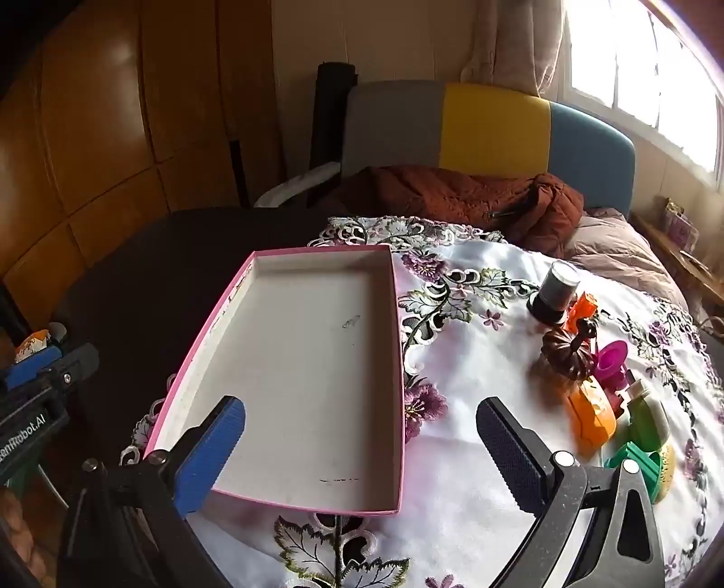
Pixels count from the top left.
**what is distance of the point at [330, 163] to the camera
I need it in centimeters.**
97.0 centimetres.

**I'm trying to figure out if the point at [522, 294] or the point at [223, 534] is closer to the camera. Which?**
The point at [223, 534].

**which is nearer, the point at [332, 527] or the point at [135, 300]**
The point at [332, 527].

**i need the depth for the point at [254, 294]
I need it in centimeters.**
33.2 centimetres.

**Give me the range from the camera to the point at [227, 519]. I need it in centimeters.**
14.2 centimetres.

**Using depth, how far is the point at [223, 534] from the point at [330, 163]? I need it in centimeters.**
112.7 centimetres.

